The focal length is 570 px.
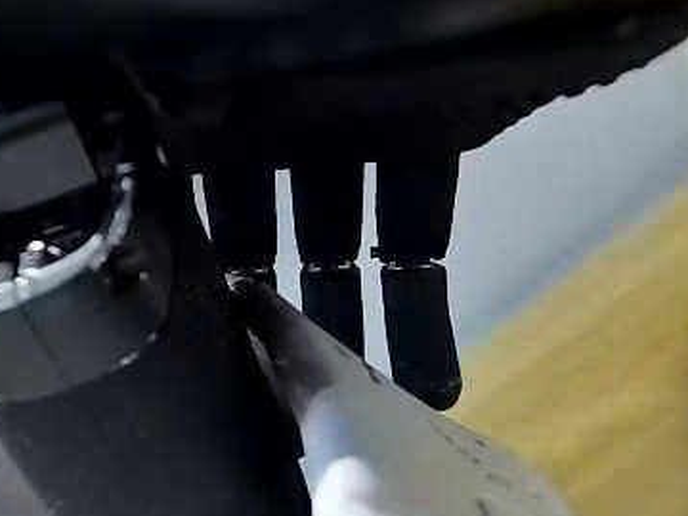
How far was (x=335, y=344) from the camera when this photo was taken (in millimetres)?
78

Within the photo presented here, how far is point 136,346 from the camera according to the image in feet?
0.186

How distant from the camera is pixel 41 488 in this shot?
6.2cm

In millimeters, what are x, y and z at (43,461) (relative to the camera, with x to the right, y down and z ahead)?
(-34, 23, 60)

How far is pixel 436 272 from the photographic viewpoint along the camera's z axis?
14.2 cm

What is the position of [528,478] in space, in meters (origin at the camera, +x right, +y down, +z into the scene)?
(0.022, 0.027, 0.072)

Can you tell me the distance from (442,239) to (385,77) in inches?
3.32

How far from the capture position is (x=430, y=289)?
0.462 feet

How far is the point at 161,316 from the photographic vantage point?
5.8 cm

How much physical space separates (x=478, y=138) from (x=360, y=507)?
50 millimetres

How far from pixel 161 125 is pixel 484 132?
3.9 cm

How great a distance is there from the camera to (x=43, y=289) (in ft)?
0.167

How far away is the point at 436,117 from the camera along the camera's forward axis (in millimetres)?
67

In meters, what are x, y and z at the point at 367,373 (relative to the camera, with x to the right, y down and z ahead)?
(0.003, 0.015, 0.073)

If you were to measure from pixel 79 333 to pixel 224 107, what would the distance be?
0.088 ft

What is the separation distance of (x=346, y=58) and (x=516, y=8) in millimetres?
14

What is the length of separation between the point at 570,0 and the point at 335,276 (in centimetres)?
9.4

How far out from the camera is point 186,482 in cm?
6.5
